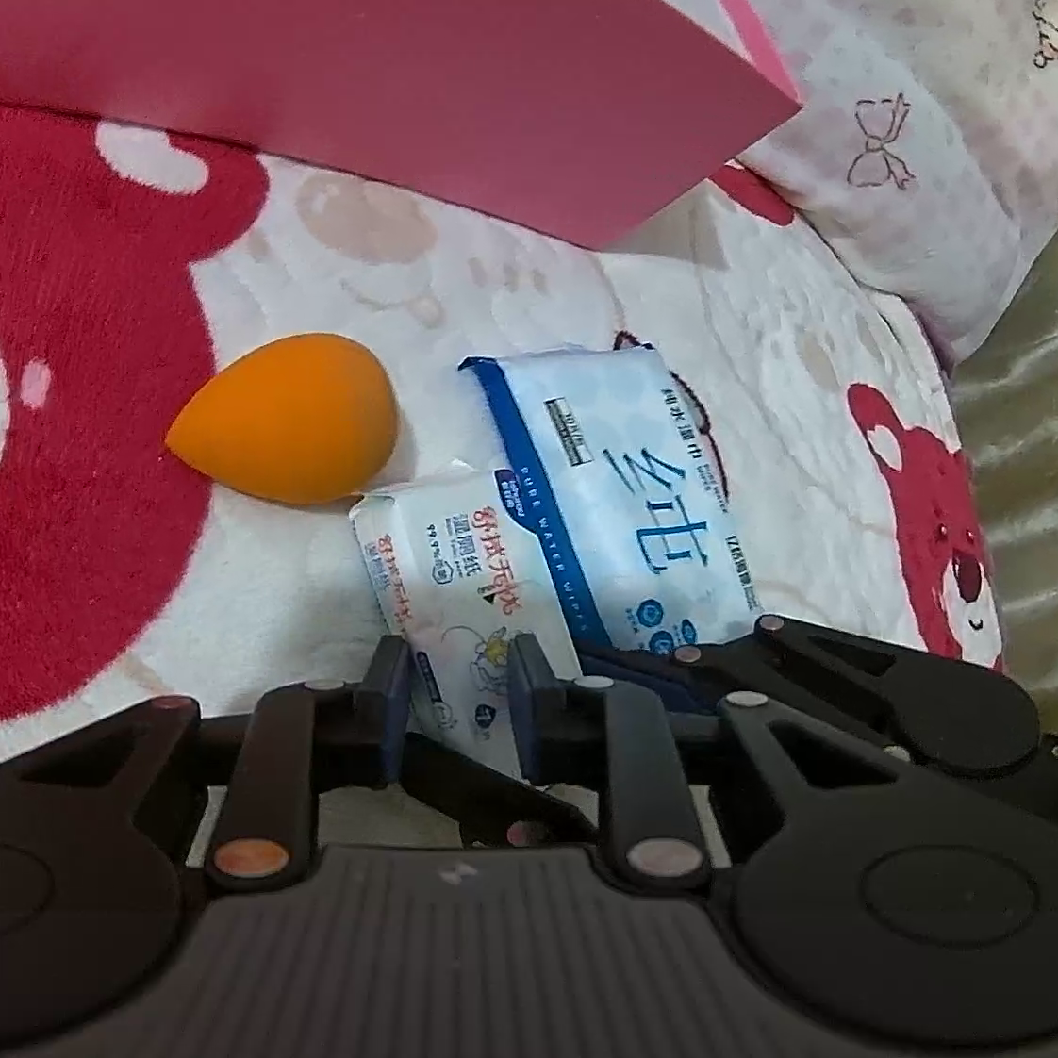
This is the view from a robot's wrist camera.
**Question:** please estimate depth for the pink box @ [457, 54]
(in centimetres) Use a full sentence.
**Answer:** The distance between the lens and the pink box @ [457, 54] is 17.3 centimetres.

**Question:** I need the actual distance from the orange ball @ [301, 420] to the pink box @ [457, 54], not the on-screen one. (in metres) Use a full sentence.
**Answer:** The estimated distance from the pink box @ [457, 54] to the orange ball @ [301, 420] is 0.116 metres.

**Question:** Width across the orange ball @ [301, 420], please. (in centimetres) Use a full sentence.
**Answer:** The orange ball @ [301, 420] measures 4.5 centimetres across.

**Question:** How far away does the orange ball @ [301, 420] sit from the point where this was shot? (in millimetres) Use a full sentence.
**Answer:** The orange ball @ [301, 420] sits 154 millimetres from the camera.

